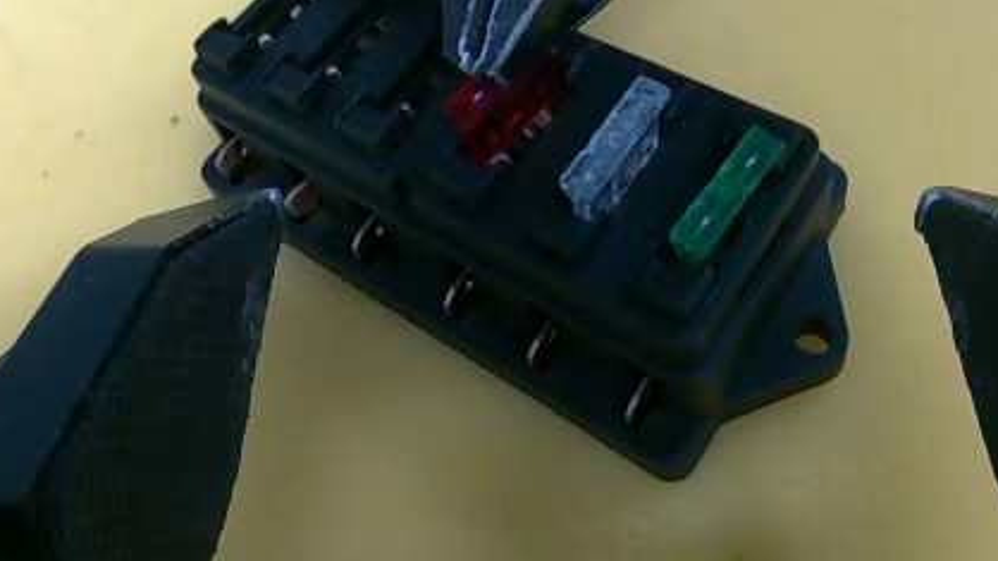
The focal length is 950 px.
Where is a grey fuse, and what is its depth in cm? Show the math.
Pixel: (617, 144)
Opposite edges: (573, 210), (667, 87)
Size in pixels = sqrt((667 - 573)^2 + (210 - 87)^2) = 155 px
True size: about 2.0 cm
Depth = focal length * true size / size in pixels = 950 * 2.0 / 155 = 12.3 cm
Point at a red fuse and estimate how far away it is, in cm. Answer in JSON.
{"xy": [490, 111], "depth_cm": 12.5}
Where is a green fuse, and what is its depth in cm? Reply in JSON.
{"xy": [727, 196], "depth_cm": 11.6}
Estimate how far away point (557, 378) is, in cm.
13.0
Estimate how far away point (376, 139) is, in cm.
12.8
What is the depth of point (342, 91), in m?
0.14
